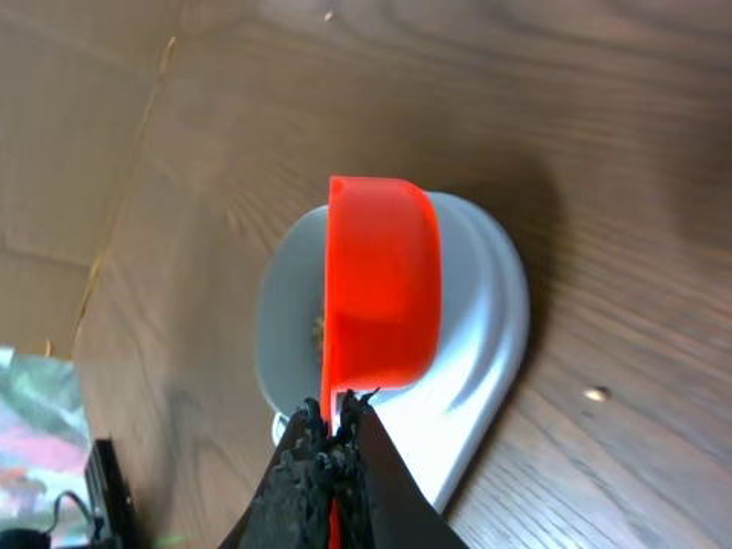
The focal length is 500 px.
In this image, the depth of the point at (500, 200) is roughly 12 in.
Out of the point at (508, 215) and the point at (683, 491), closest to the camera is the point at (683, 491).
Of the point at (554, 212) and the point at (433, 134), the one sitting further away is the point at (433, 134).
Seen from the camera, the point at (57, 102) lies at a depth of 32 in.
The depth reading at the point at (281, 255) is 12 in.
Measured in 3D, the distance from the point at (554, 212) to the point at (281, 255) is 6 in.
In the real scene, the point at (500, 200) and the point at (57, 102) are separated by 33 in, point to point.
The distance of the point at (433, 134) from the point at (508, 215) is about 4 in.
